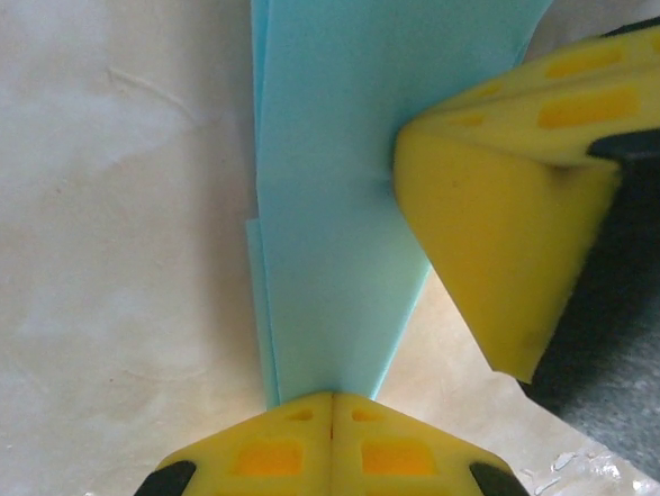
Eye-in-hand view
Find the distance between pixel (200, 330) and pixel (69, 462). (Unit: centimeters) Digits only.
3.2
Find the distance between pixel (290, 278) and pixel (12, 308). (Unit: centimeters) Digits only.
4.2
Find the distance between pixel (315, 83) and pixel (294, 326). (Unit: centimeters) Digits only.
4.3
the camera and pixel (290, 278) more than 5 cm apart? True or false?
true
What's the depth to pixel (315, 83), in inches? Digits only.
2.7
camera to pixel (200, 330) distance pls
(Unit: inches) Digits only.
3.0
